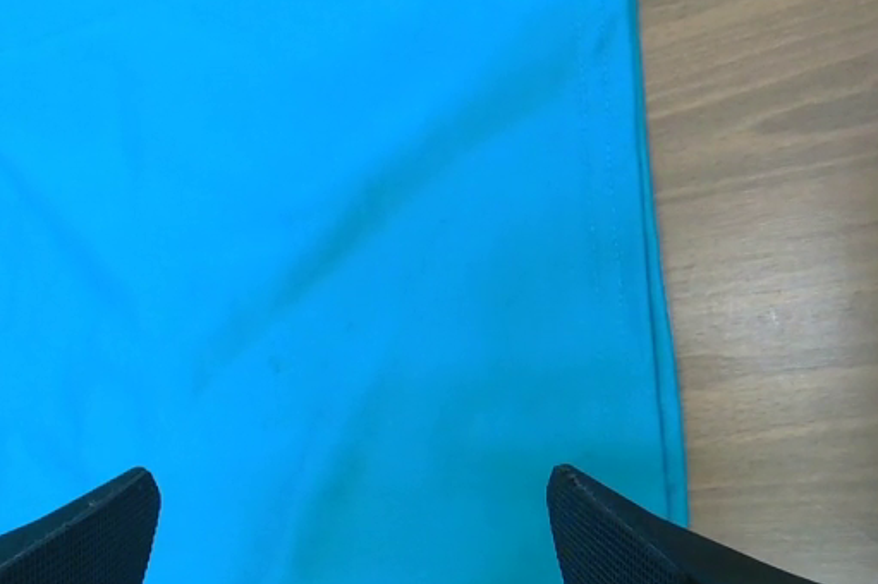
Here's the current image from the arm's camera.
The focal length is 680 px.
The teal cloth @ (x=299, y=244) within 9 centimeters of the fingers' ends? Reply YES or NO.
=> NO
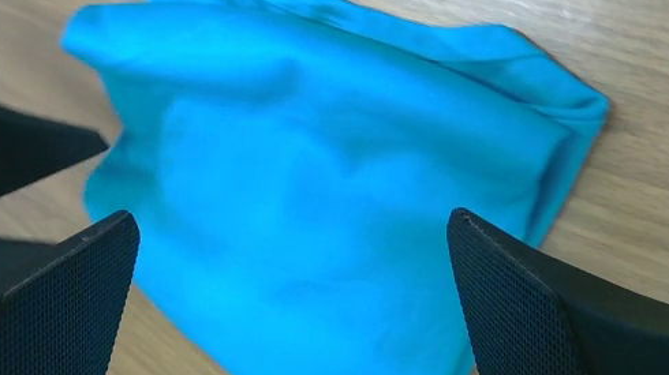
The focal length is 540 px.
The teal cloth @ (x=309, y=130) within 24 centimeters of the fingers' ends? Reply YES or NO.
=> YES
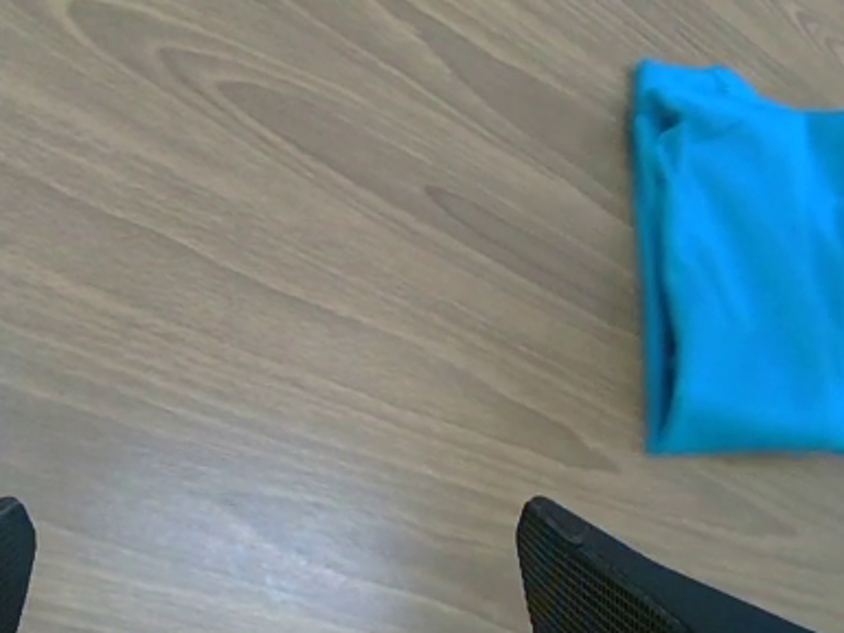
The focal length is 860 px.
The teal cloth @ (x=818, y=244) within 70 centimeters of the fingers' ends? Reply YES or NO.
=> YES
